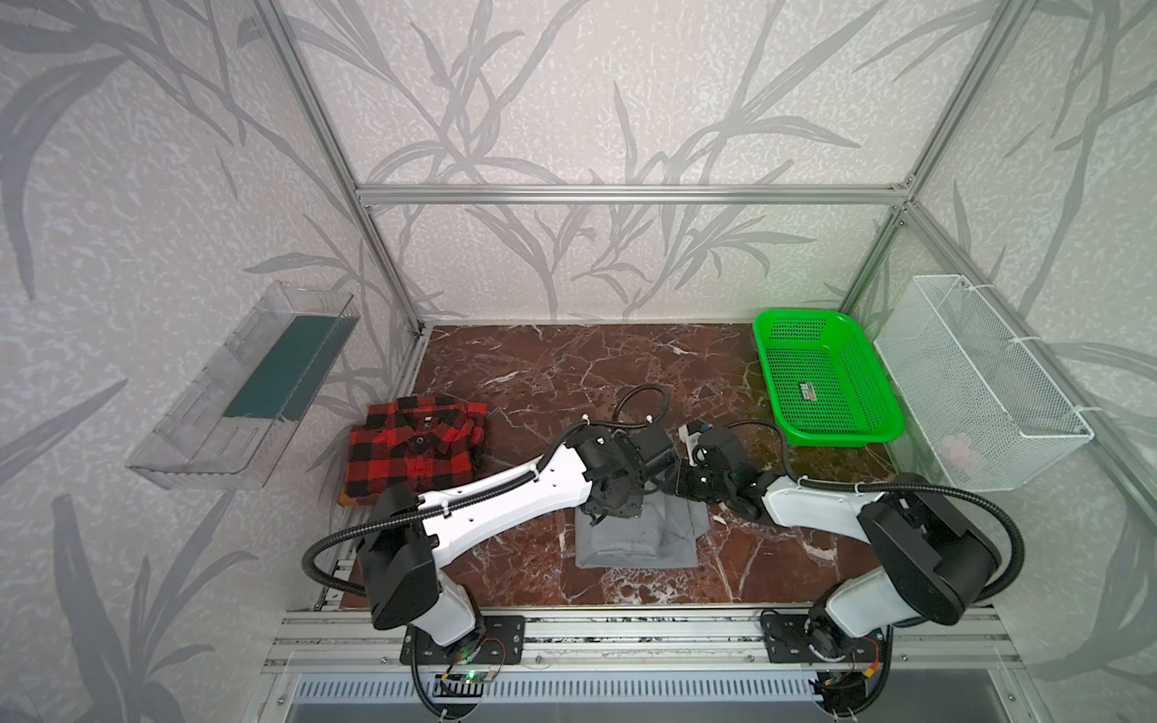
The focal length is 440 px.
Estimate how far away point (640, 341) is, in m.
1.212
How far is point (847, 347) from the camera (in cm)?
113.0
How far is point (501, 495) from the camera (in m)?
0.462
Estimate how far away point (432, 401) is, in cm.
97.4
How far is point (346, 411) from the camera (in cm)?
98.0
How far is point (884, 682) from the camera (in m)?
0.710
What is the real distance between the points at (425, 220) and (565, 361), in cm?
47.5
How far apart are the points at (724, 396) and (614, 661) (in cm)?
61.1
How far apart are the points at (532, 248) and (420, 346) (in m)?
0.425
